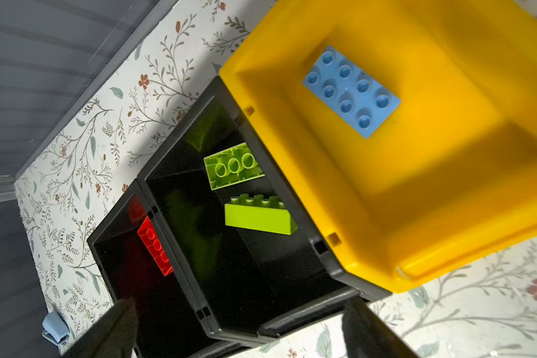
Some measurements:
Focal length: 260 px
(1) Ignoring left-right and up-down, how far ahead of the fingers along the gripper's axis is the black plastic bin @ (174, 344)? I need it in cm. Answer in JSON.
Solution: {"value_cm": 11.5}
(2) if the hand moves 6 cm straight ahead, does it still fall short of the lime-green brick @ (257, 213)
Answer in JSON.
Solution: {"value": true}
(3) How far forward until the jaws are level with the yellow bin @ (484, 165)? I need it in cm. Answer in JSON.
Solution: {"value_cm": 9.0}
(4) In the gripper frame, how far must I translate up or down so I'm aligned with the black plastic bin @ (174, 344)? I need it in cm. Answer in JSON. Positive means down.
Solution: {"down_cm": 20.7}
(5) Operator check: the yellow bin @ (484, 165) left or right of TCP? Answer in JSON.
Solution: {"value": "right"}
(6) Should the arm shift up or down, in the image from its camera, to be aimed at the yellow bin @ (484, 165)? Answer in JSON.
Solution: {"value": "up"}
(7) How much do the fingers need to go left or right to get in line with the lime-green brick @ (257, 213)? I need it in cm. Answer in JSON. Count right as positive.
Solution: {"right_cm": 1.1}
